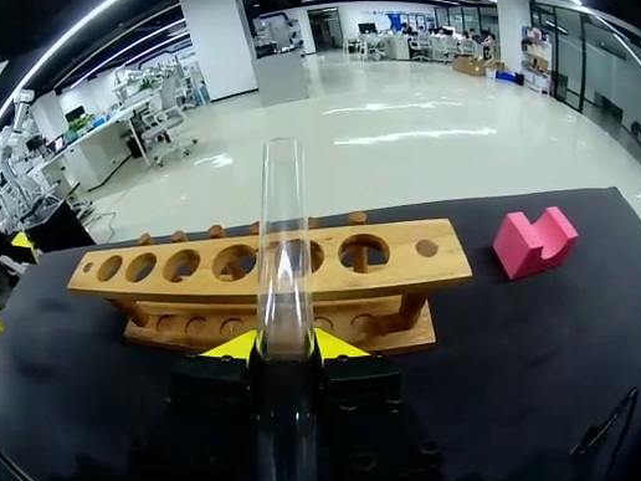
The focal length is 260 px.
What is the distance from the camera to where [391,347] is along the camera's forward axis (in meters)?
0.15

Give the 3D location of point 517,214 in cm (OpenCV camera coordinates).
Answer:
(16.8, -2.1, 17.6)

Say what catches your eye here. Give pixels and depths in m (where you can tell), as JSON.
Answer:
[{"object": "clear glass test tube", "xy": [283, 245]}, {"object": "pink notched block", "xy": [533, 240]}, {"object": "light wooden test tube rack", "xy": [409, 279], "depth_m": 0.100}]

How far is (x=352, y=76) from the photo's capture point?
3.97 meters

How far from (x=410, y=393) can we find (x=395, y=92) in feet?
12.53

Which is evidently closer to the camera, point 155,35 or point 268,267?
point 268,267

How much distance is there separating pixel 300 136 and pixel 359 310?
2.46 metres

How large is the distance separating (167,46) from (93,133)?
11.858ft

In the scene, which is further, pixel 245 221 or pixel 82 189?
pixel 82 189

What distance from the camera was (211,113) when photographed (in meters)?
3.59

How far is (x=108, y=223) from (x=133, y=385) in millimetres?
2392

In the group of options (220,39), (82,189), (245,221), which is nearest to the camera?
(245,221)

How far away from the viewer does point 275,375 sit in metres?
0.09

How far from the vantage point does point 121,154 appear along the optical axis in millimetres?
2805

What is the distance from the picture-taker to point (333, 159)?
1982 mm

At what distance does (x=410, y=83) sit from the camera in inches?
135.31

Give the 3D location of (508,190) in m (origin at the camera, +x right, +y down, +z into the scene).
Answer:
(1.369, -0.346, 1.514)

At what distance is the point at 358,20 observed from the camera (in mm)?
4614
